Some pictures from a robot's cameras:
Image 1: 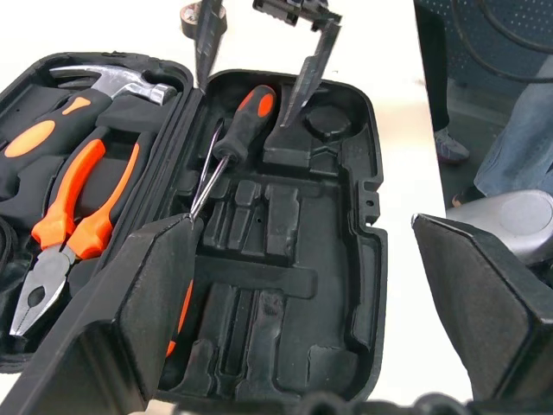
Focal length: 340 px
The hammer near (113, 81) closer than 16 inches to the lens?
yes
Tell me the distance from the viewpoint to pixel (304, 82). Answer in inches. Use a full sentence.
Seen from the camera, pixel (304, 82) lies at a depth of 9.5 inches.
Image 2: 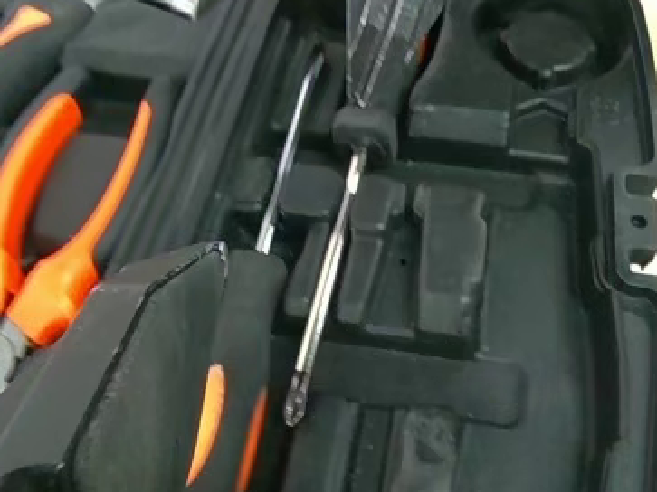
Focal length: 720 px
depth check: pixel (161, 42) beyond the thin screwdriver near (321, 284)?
yes
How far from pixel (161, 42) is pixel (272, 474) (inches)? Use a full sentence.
The distance separating pixel (272, 474) and pixel (161, 42) is roughly 6.3 inches.
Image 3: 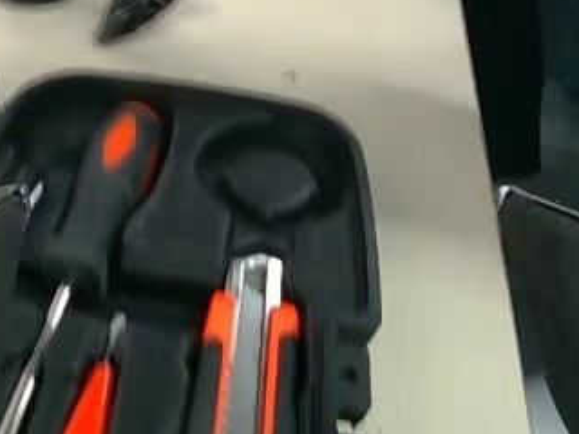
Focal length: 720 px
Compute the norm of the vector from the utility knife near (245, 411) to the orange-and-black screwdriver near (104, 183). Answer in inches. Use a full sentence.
The actual distance between the utility knife near (245, 411) and the orange-and-black screwdriver near (104, 183) is close to 3.8 inches.
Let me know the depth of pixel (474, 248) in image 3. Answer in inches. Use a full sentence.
The z-distance from the camera to pixel (474, 248) in image 3 is 11.3 inches.
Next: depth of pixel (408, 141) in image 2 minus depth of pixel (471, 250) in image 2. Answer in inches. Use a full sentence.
The additional distance from the camera to pixel (408, 141) in image 2, beyond pixel (471, 250) in image 2, is 1.4 inches.
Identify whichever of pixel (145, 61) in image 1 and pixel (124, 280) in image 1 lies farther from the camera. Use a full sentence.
Of pixel (145, 61) in image 1 and pixel (124, 280) in image 1, the more remote from the camera is pixel (145, 61) in image 1.
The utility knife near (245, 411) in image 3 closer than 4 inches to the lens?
no
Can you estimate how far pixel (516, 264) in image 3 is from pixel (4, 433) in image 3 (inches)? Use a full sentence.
Measured in 3D, the distance from pixel (4, 433) in image 3 to pixel (516, 264) in image 3 is 5.8 inches.
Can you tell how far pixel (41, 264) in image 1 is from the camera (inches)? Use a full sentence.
Pixel (41, 264) in image 1 lies at roughly 7.4 inches from the camera.
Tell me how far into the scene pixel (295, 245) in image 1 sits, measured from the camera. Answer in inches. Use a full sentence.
Along the camera's viewing axis, pixel (295, 245) in image 1 is 8.5 inches out.
